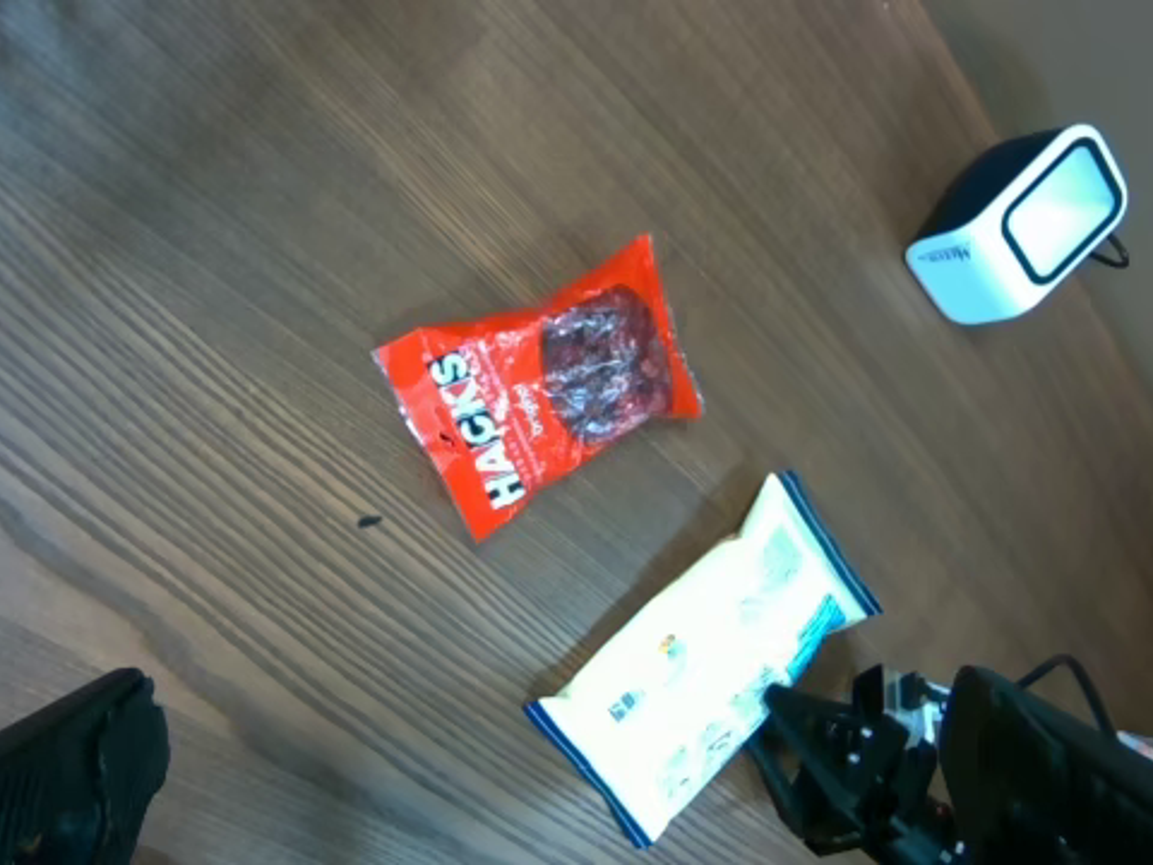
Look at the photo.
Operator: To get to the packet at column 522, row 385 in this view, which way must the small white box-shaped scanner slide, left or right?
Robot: left
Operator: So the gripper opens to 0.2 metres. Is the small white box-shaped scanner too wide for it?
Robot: no
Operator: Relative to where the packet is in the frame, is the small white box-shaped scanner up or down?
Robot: up
